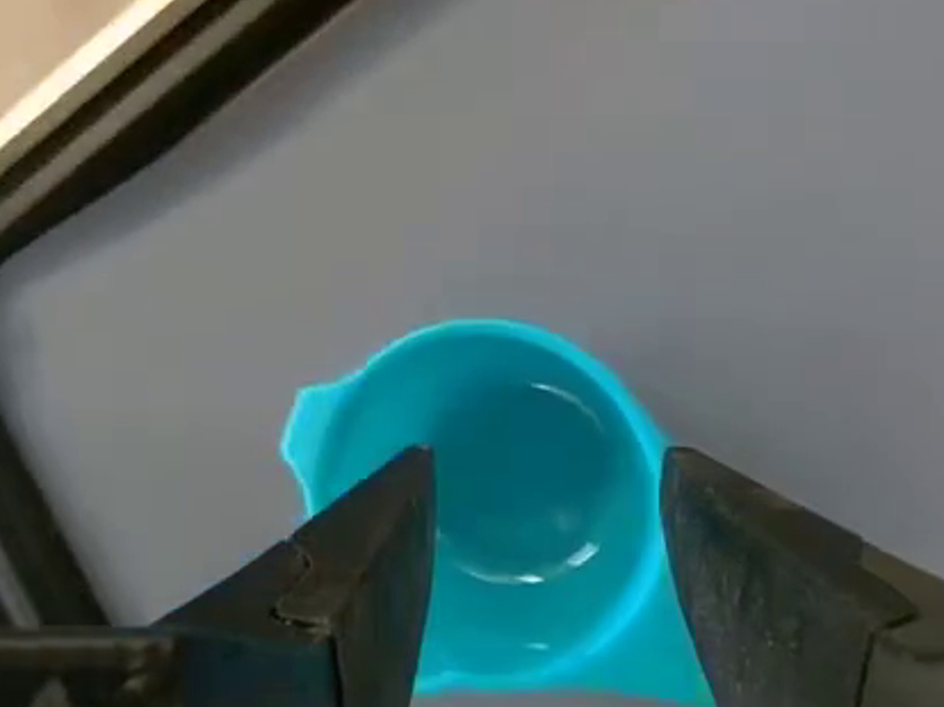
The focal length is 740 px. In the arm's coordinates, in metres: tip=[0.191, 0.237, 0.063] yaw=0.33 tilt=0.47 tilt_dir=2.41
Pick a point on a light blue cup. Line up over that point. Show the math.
Light blue cup: pixel (500, 500)
Going straight down, the gripper lands at: (593, 445)
Error right in the picture ~ -0.023 m
Error up in the picture ~ -0.013 m
Picture right, in the arm's axes = (cos(yaw), sin(yaw)) = (cos(0.33), sin(0.33)) = (0.946, 0.324)
Picture up, in the arm's axes = (-sin(yaw), cos(yaw)) = (-0.324, 0.946)
Move = error right * picture right + error up * picture up = -0.023 * (0.946, 0.324) + (-0.013) * (-0.324, 0.946) = (-0.018, -0.020) m
New position = tip + move = (0.191, 0.237) + (-0.018, -0.020) = (0.173, 0.217) m
Distance to move = sqrt((-0.018)**2 + (-0.020)**2) = 0.027 m
Lined up already (within 0.02 m)? 0.027 >= 0.02, so no
